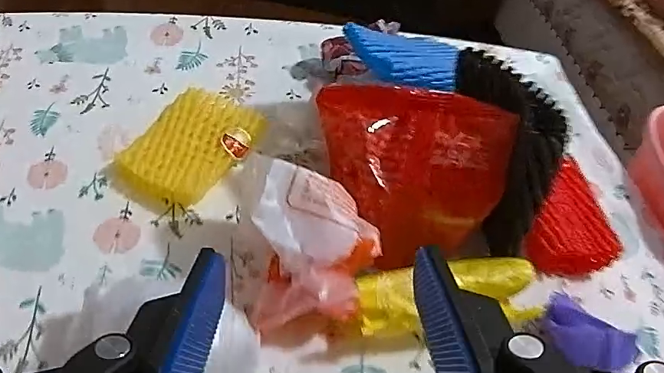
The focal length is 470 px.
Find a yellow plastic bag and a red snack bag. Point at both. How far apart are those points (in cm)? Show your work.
Yellow plastic bag: at (386, 296), depth ≈ 18.7 cm
Red snack bag: at (421, 161), depth ≈ 20.4 cm
Offset in the image plane ≈ 5.8 cm
Depth offset = 20.4 − 18.7 = 1.7 cm
Distance = √(offset in the image plane² + depth offset²) = √(5.8² + 1.7²) = 6.0 cm
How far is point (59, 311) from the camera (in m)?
0.174
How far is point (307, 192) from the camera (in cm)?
18.9
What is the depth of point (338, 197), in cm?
19.3
